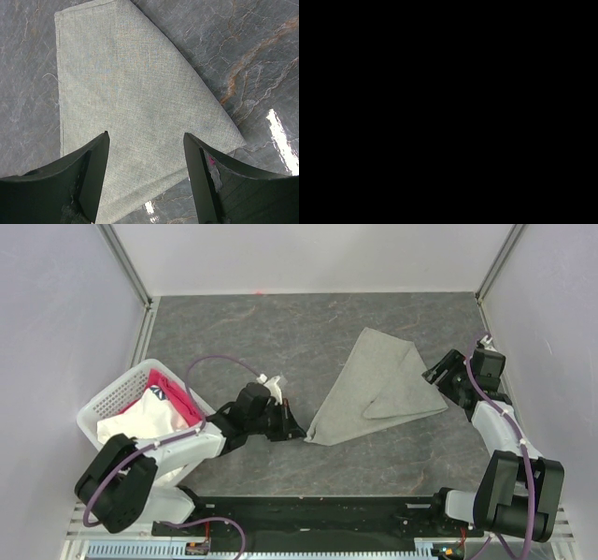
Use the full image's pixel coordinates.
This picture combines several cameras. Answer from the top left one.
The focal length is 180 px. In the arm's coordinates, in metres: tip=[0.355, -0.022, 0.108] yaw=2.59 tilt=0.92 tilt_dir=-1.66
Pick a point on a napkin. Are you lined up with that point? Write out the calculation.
Napkin: at (126, 107)
Where the gripper would land if lowered vertically: (182, 125)
Gap right in the image ≈ -0.090 m
Gap up in the image ≈ 0.020 m
Image right, in the arm's axes = (cos(yaw), sin(yaw)) = (cos(2.59), sin(2.59)) = (-0.852, 0.524)
Image up, in the arm's axes = (-sin(yaw), cos(yaw)) = (-0.524, -0.852)
Move = gap right × image right + gap up × image up = -0.090 × (-0.852, 0.524) + 0.020 × (-0.524, -0.852) = (0.066, -0.064) m
Target = tip + move = (0.355, -0.022) + (0.066, -0.064) = (0.421, -0.086) m
Distance to move = √(0.066² + (-0.064)²) = 0.092 m
Lined up (within 0.02 m)? 0.092 ≥ 0.02, so no
